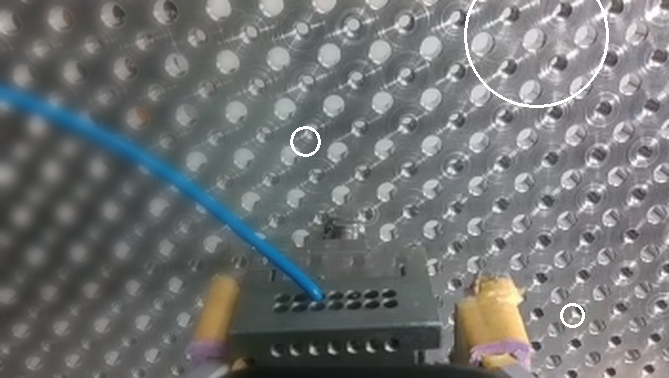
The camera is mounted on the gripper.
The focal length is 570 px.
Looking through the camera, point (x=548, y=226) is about 25.4 cm away.
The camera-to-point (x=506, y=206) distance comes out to 25.1 cm.
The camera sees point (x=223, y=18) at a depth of 22.2 cm.
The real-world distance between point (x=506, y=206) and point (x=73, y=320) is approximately 21.0 cm.
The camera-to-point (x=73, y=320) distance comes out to 27.7 cm.
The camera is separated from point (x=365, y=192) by 24.9 cm.
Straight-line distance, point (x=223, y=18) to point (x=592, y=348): 23.1 cm.
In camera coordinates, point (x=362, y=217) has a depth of 25.4 cm.
